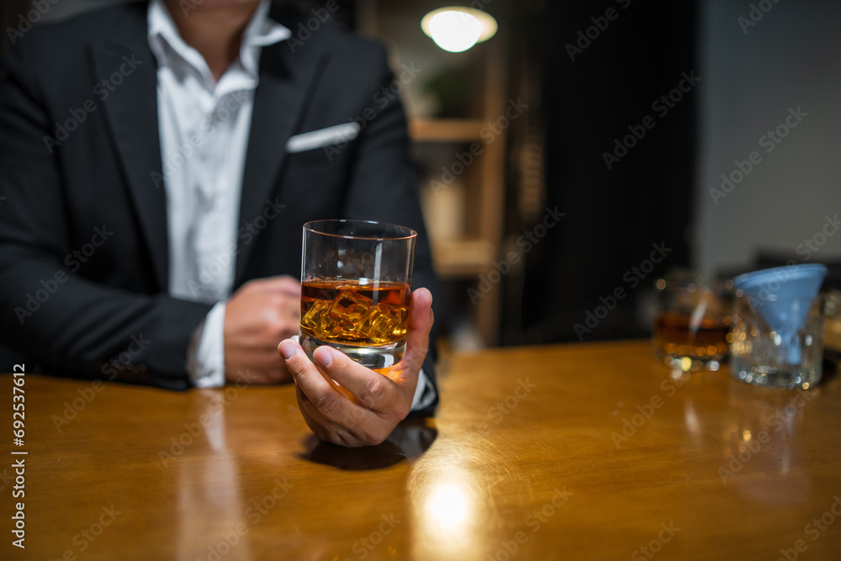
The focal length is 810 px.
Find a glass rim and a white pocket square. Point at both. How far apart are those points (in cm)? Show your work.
Glass rim: pixel (350, 236), depth ≈ 57.5 cm
White pocket square: pixel (323, 137), depth ≈ 97.3 cm
Gap across the image ≈ 15.6 cm
Depth gap = 97.3 - 57.5 = 39.8 cm
Straight-line distance = √(gap across the image² + depth gap²) = √(15.6² + 39.8²) = 42.7 cm
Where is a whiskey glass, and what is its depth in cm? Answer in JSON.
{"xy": [357, 288], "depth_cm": 57.1}
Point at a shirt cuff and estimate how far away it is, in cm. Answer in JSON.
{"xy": [208, 351], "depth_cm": 74.6}
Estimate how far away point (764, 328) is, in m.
0.755
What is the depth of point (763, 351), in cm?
76.4
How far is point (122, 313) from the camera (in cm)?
76.6
